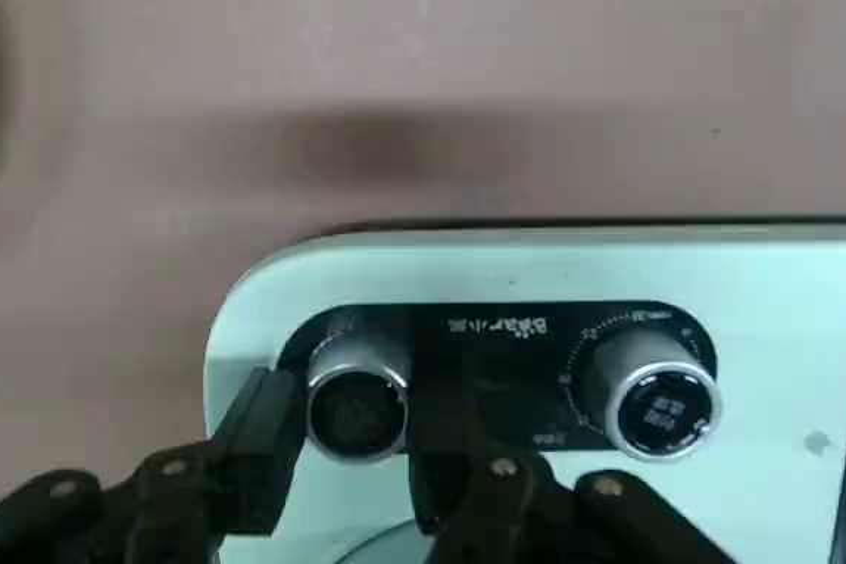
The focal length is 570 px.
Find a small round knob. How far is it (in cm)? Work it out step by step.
Position in the image: (653, 401)
Endpoints: (607, 435), (689, 354)
Span in pixels = sqrt((689 - 607)**2 + (435 - 354)**2) = 115 px
True span ~ 3.1 cm
Depth = focal length * true span / span in pixels = 570 * 3.1 / 115 = 15.4 cm
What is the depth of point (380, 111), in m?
0.210
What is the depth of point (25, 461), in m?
0.238
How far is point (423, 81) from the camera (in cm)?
20.8
